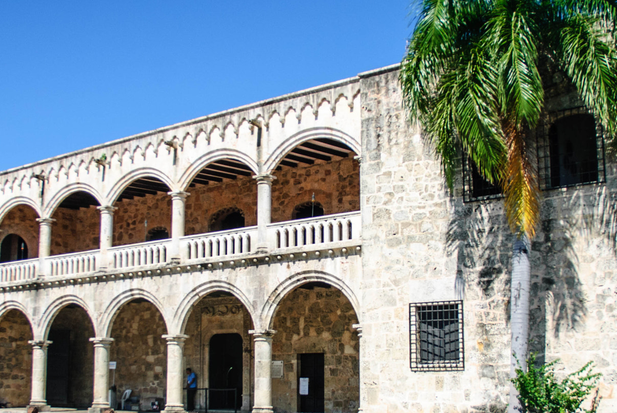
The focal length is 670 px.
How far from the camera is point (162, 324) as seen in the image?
22.2 meters

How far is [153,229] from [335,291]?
7863mm

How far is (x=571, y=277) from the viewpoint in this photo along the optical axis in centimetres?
1268

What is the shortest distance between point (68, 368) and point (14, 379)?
185cm

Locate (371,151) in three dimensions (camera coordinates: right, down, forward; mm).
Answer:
(1424, -1233, 15404)

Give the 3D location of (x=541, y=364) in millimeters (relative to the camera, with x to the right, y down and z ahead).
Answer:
(4493, 3047, 12719)

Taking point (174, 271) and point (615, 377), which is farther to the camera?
point (174, 271)

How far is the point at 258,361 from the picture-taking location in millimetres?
16312

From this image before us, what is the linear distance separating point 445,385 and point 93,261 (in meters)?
11.5

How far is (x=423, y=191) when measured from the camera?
47.8 ft

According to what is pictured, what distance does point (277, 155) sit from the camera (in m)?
16.9

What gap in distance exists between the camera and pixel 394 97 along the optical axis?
15338mm

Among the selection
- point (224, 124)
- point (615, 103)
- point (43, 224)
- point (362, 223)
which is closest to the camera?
point (615, 103)

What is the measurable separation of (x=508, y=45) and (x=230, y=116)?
8040 millimetres

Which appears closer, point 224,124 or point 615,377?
point 615,377

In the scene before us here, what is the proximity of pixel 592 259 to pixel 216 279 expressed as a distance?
9.18 meters

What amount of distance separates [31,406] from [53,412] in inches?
40.3

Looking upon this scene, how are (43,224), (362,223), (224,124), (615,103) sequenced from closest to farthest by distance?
(615,103)
(362,223)
(224,124)
(43,224)

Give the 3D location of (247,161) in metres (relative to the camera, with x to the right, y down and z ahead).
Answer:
(-1.54, -1.12, 17.35)

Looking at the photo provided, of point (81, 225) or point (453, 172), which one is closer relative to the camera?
point (453, 172)

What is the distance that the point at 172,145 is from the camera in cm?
1869

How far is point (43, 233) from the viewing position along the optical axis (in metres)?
21.3

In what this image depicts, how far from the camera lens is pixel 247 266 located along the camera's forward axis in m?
16.9
